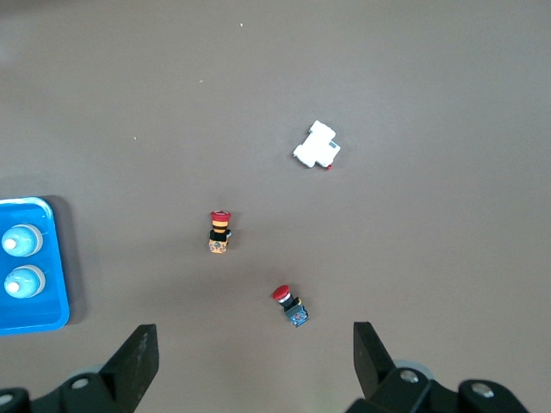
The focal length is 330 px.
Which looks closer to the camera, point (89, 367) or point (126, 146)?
point (126, 146)

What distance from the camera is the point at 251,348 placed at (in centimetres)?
68.4

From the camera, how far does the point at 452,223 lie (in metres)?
0.657

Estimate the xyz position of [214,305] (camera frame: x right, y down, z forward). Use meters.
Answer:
(-0.127, 0.197, 0.675)

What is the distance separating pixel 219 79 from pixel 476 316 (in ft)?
2.292

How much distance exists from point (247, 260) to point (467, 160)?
472 millimetres

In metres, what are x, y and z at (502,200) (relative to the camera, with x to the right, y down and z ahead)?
(0.444, -0.015, 0.652)

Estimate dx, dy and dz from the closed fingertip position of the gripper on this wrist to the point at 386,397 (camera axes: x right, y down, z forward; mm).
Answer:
(42, -5, -69)

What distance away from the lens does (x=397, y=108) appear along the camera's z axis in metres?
0.634

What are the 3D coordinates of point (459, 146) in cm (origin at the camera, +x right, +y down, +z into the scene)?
(35.2, -11.9, 64.2)

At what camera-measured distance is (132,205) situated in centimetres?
65.3

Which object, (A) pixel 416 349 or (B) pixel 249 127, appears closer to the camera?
(B) pixel 249 127

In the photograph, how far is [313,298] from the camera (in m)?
0.674

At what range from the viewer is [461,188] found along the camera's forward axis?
0.650 m

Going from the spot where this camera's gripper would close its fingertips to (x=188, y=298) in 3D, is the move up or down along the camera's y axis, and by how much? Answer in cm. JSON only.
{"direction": "down", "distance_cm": 12.5}

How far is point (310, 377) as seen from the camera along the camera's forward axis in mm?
691

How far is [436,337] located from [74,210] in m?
0.777

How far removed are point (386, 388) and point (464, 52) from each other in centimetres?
70.6

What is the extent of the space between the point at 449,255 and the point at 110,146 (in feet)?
2.304

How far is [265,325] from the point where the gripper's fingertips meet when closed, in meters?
0.547

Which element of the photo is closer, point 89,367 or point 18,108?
point 18,108

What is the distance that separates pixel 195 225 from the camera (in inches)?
25.88

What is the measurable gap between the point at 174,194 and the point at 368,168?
1.255 ft

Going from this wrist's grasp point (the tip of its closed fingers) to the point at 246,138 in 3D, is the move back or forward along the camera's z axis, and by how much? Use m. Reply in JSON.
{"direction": "forward", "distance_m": 0.476}

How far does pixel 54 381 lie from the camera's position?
0.691 meters
